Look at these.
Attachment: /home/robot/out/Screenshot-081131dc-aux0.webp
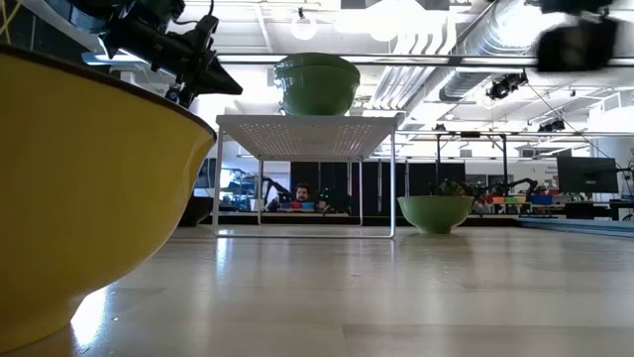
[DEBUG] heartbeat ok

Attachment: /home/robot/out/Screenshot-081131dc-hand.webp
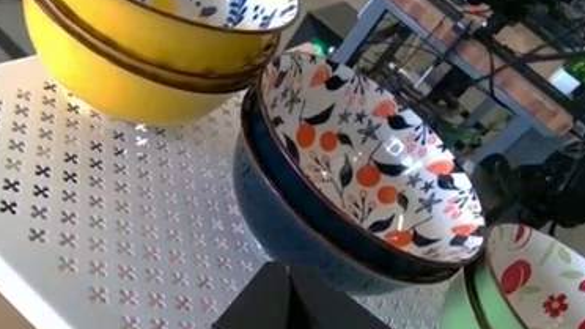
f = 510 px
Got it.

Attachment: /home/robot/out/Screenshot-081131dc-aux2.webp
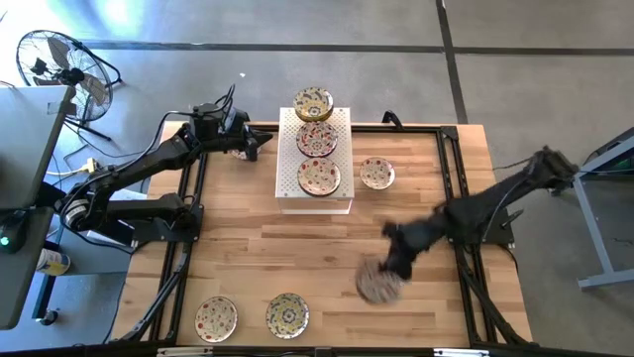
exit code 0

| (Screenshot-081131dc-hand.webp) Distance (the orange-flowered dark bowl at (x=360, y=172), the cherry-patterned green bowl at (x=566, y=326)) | 13.4 cm. |
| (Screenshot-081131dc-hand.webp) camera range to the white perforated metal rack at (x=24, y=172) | 19.8 cm. |
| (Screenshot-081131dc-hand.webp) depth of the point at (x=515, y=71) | 162.3 cm. |
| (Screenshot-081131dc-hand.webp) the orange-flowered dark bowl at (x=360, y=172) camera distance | 27.7 cm. |
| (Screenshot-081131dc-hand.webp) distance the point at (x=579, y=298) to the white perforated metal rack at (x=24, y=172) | 27.6 cm. |
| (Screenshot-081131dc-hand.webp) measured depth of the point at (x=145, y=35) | 19.4 cm. |
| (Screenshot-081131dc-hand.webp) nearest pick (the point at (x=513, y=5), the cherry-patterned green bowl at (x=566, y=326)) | The cherry-patterned green bowl at (x=566, y=326). |
